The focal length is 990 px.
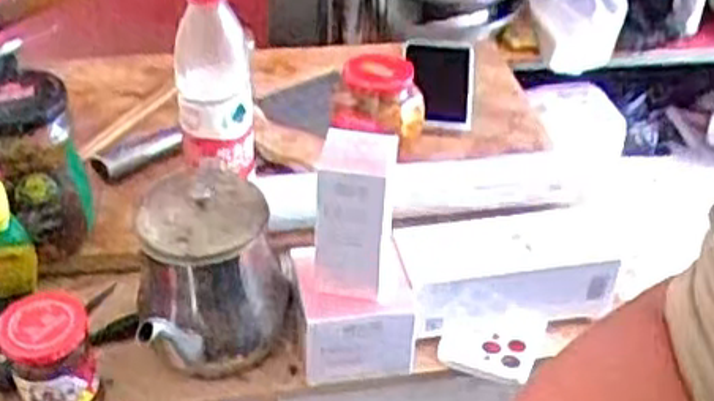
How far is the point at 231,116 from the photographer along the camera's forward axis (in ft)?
3.133

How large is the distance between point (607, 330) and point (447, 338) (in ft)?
1.617

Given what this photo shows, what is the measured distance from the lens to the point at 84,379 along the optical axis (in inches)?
30.40

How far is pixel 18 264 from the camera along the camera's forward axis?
808mm

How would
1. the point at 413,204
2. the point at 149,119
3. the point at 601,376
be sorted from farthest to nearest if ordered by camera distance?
the point at 149,119
the point at 413,204
the point at 601,376

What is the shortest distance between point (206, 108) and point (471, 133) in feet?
1.101

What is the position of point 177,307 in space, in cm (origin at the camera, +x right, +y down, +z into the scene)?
(-14.2, 8.4, 77.0)

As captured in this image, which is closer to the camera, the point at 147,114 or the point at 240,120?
the point at 240,120

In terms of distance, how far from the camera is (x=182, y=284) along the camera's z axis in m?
0.764

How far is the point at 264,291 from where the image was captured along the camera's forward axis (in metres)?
0.798

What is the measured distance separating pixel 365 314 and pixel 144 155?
45.7 centimetres

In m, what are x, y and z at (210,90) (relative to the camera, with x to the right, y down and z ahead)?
(-0.141, -0.106, 0.951)

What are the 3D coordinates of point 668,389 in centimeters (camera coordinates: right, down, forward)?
(10.4, 6.3, 33.6)

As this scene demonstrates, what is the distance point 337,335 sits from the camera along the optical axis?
2.604ft

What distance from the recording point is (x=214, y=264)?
2.502ft

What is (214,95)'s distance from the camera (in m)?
0.952

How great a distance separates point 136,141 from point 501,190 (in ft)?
1.424

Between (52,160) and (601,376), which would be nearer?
(601,376)

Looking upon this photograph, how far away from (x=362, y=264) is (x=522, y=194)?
0.803ft

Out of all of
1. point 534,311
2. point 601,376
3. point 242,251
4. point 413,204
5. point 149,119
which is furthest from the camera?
point 149,119

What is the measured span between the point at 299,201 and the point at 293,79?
0.428 m

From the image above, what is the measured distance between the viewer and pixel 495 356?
0.841 meters

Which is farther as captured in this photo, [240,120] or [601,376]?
[240,120]
